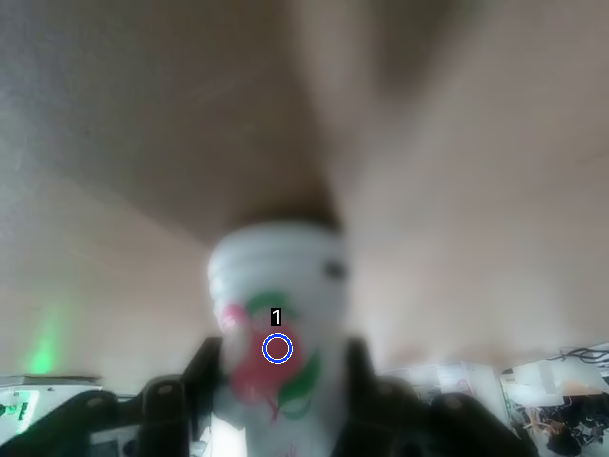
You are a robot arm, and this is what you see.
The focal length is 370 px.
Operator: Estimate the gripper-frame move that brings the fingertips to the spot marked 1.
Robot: left: 0.0 inches, up: 0.7 inches, back: 1.3 inches
